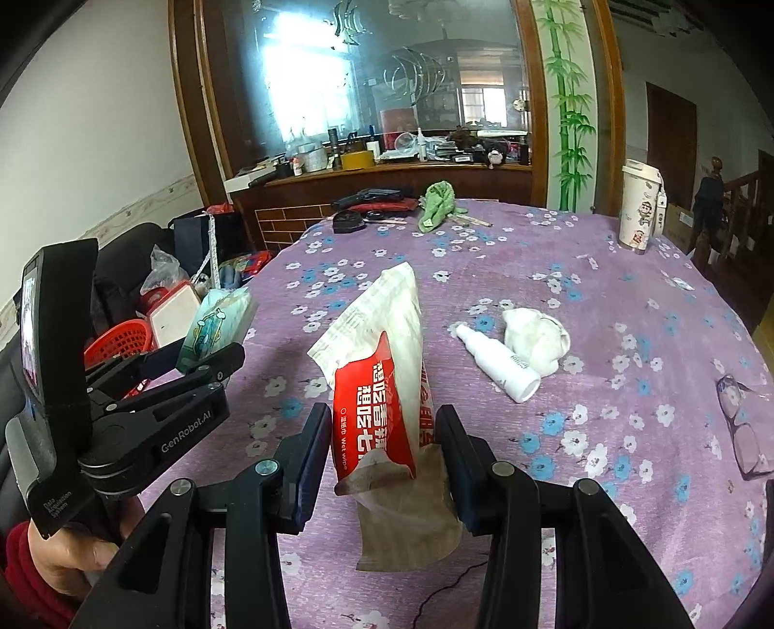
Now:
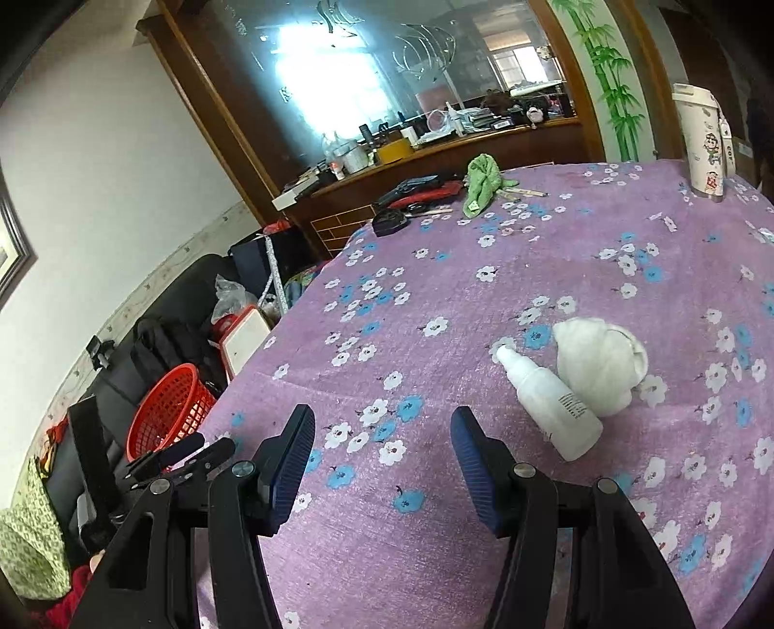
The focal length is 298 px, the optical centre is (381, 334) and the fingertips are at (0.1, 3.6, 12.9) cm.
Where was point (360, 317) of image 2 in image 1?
[325, 295]
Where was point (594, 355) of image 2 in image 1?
[533, 331]
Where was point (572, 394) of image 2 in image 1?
[517, 355]
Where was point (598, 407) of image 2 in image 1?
[536, 366]
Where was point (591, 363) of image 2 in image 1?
[531, 336]
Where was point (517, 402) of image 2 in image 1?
[473, 364]
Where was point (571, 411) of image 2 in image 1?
[519, 364]
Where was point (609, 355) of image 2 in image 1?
[544, 334]
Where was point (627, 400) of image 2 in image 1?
[555, 367]
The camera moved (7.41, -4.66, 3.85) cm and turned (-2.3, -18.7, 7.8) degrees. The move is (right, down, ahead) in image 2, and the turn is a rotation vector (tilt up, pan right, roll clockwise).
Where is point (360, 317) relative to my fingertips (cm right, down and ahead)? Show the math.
Match in image 1: (325, 295)
Lens distortion: small
With the camera's turn undone = (325, 295) rotated by (2.3, 18.7, -7.8) degrees = (417, 284)
Disparity in x = 417 - 360 = 57 px
Pixels from centre = 417 - 381 = 36 px
Depth = (focal length * move right - pixels from centre * move ahead) / disparity = (298 * 7.41 - 36 * 3.85) / 57 = (2208.18 - 138.6) / 57 = 2069.58 / 57 = 36.3 cm
Right of the camera = (x - centre x) * depth / focal length = (360 - 381) * 36.3 / 298 = -2.6 cm
Down from the camera = (y - centre y) * depth / focal length = (317 - 334) * 36.3 / 298 = -2.1 cm
Offset = (right, down, depth) - fingertips = (-2.6, -2.1, 36.3) - (0.1, 3.6, 12.9) = (-2.7, -5.7, 23.4) cm
Between the fingers? no
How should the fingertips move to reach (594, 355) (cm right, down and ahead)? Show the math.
Match in image 1: (533, 331)
Lens distortion: too large to triangulate
Depth by eye: about 14.2 cm
Right of the camera: about 12.5 cm
Down from the camera: about 1.2 cm
Offset = (right, down, depth) - fingertips = (12.5, 1.2, 14.2) - (0.1, 3.6, 12.9) = (12.4, -2.4, 1.3) cm
Between the fingers? no
